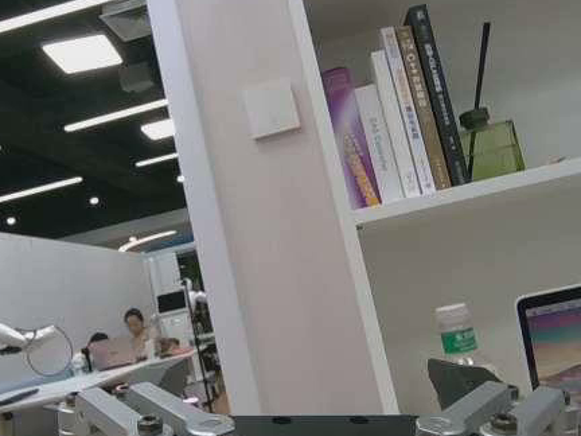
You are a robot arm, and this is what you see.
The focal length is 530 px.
Could you check which is nearer to the camera, the spot at (525, 314) or the spot at (18, 41)?
Answer:
spot at (525, 314)
Could you check which is nearer to the camera, the spot at (51, 205) or the spot at (47, 267)?
Answer:
spot at (47, 267)
Could you check which is nearer to the camera, the spot at (63, 160) or the spot at (461, 11)?
Answer:
spot at (461, 11)
Looking at this photo, what's the depth of the spot at (365, 31) (metres)? Just the number.
Answer:
0.93
